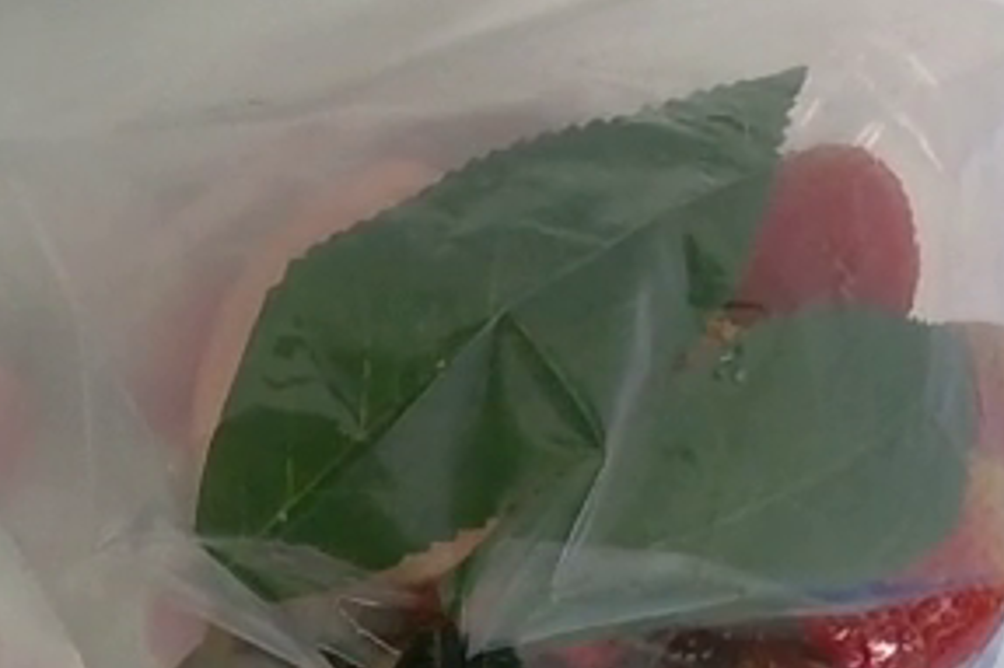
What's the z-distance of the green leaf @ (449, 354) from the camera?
154 millimetres
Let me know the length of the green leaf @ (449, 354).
83 millimetres
